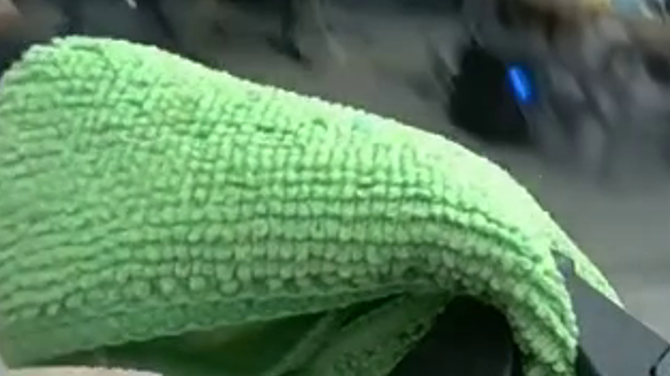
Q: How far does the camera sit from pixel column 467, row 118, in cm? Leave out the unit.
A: 391.3
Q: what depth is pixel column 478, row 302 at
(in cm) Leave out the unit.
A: 8.7
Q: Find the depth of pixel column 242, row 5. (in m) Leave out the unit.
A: 4.949
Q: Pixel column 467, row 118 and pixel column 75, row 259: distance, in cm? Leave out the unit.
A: 392.0
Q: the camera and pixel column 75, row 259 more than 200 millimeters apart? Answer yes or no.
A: no
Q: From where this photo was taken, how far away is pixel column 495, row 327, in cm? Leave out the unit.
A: 7.9
